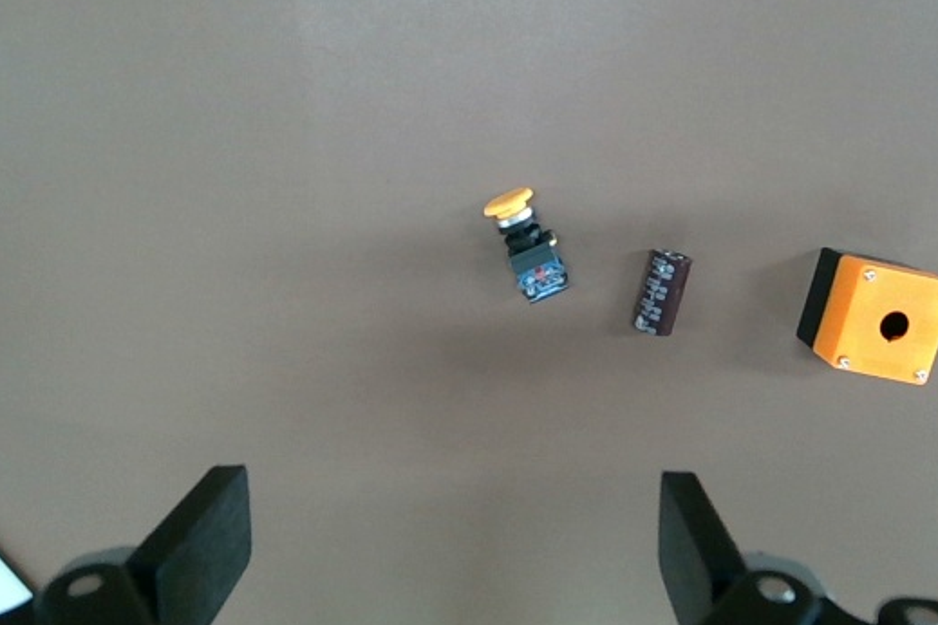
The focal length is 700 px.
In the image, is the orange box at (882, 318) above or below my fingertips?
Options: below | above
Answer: above
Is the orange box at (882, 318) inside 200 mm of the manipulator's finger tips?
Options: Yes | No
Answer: No
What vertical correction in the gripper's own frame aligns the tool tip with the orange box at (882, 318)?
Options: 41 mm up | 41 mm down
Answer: 41 mm down
